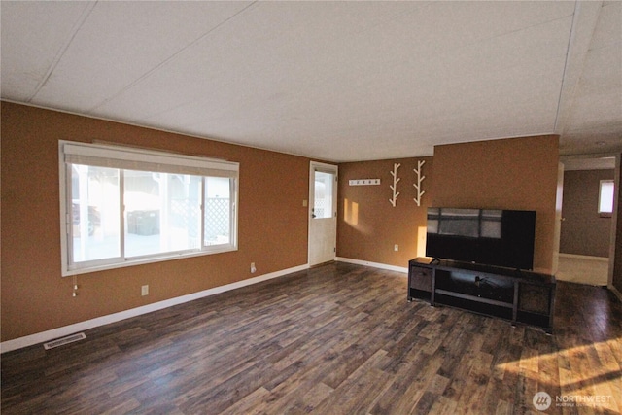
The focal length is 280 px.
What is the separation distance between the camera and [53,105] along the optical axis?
103 inches

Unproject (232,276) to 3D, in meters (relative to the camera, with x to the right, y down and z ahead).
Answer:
(-1.22, 1.08, 4.33)

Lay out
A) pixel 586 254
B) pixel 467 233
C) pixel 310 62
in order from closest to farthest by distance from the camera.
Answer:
pixel 310 62 < pixel 467 233 < pixel 586 254

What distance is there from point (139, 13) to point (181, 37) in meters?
0.22

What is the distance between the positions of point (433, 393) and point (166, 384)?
6.63 ft

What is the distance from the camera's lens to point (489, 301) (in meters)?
3.38

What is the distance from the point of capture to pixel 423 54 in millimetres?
1604

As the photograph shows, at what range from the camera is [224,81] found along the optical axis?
6.66ft

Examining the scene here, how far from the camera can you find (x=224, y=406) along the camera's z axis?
1.90m

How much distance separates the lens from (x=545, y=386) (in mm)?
2164

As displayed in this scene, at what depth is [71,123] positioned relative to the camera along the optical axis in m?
2.83

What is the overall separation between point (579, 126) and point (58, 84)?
16.5 ft

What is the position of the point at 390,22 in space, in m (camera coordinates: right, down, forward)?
(0.38, -0.88, 1.32)

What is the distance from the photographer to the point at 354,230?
6.19 meters

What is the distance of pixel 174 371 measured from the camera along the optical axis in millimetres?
2268

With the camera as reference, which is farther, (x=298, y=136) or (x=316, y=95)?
(x=298, y=136)

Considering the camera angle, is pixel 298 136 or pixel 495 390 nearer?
pixel 495 390

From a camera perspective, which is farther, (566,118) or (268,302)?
(268,302)

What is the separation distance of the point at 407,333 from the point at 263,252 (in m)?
2.67

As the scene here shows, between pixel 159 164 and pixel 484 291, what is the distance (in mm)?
4409

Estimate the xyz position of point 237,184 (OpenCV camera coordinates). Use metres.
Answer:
(-1.15, -0.37, 4.34)

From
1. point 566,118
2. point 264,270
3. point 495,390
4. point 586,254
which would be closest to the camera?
point 495,390

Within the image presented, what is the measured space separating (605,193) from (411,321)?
6925 millimetres
